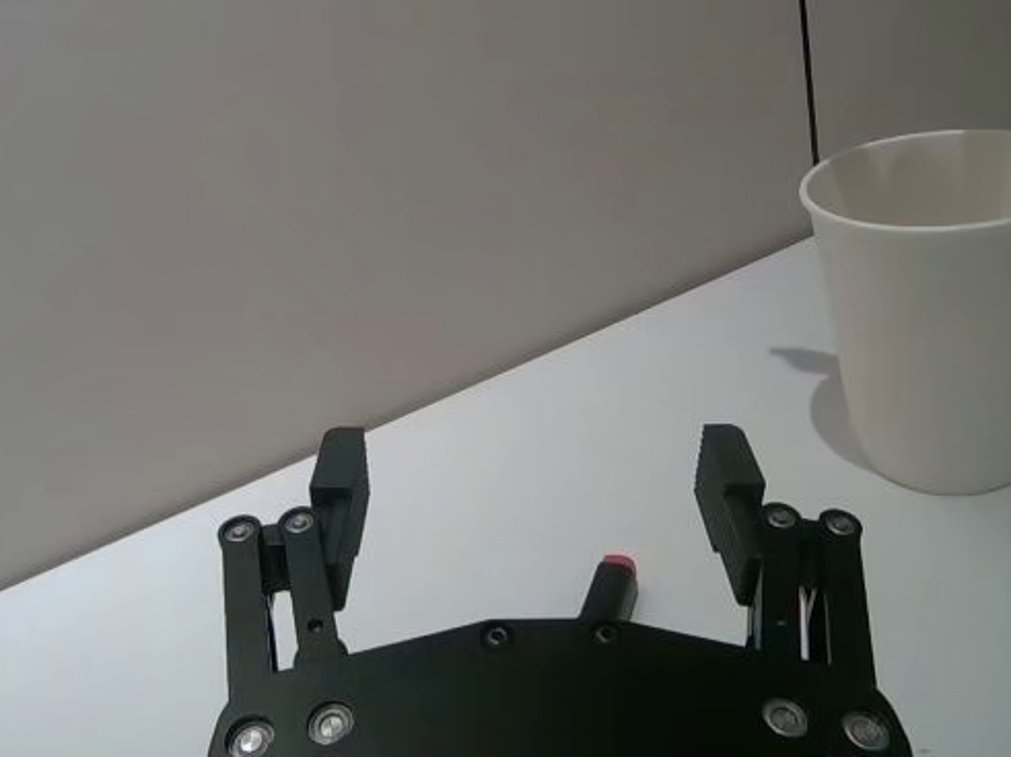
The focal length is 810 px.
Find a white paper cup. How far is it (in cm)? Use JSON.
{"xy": [948, 231], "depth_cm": 23.1}
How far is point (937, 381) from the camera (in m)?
0.264
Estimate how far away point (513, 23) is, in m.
0.389
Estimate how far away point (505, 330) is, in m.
0.444
